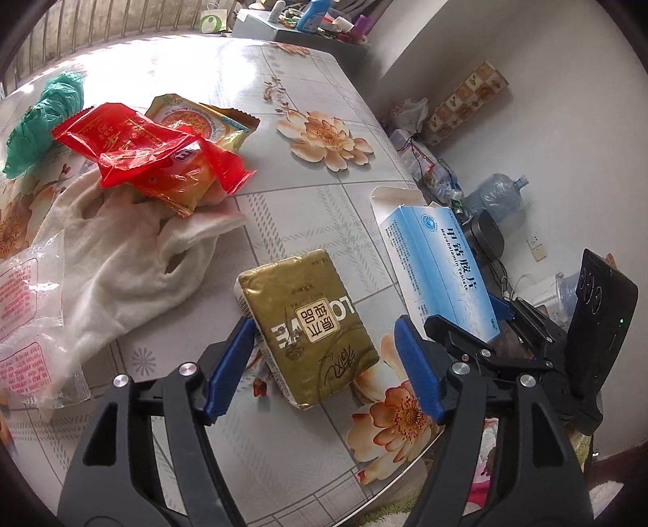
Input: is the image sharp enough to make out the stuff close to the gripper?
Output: Yes, the nearby items are reasonably sharp and clear.
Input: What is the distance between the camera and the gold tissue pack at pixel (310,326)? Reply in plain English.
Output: Around 116 mm.
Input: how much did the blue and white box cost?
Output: Can't tell from the photo.
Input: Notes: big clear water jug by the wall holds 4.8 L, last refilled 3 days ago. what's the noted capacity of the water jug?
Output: 4.8 L
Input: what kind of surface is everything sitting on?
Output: A table with a pale, tile-patterned cover printed with large flowers.
